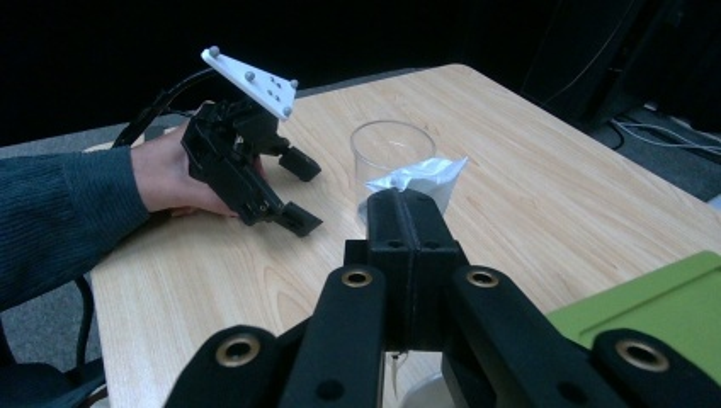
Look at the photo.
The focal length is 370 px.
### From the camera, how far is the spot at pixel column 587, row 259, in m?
0.352

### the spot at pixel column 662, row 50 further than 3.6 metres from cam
No.

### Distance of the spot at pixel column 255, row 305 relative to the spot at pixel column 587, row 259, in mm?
307

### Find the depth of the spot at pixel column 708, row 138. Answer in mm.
1668

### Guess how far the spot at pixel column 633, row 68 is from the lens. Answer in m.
1.375

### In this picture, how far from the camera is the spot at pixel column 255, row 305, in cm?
29.2

